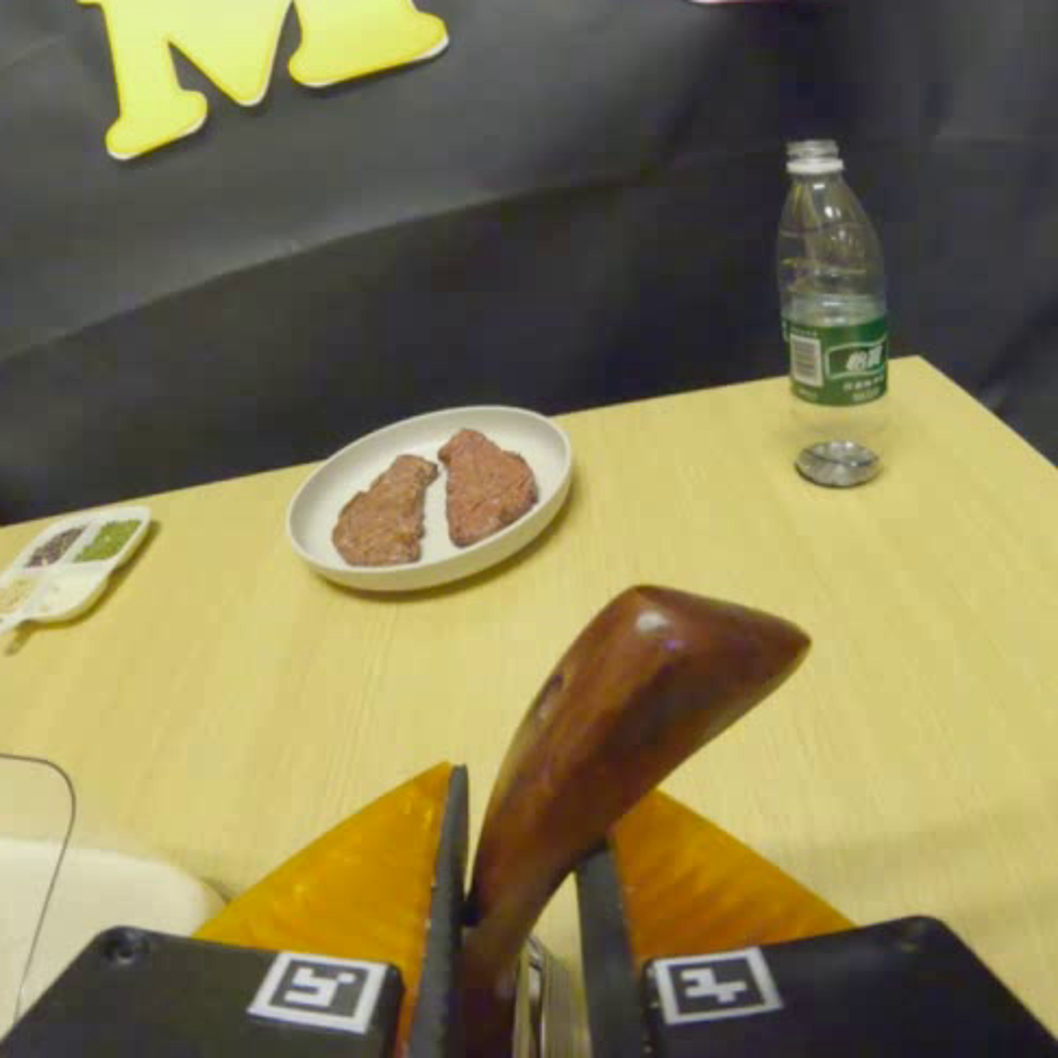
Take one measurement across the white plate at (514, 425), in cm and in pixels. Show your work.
Physical span ≈ 20.4 cm
Edges: (292, 546), (571, 453)
Apparent span = sqrt((571 - 292)^2 + (546 - 453)^2) = 294 px
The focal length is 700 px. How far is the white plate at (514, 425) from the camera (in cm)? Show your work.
Distance = focal length * physical span / apparent span = 700 * 20.4 / 294 = 48.6 cm
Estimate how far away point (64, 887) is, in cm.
22.9
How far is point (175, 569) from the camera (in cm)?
50.2
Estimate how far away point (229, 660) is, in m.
0.387
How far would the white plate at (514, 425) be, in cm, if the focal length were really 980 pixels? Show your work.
Distance = focal length * physical span / apparent span = 980 * 20.4 / 294 = 68.0 cm
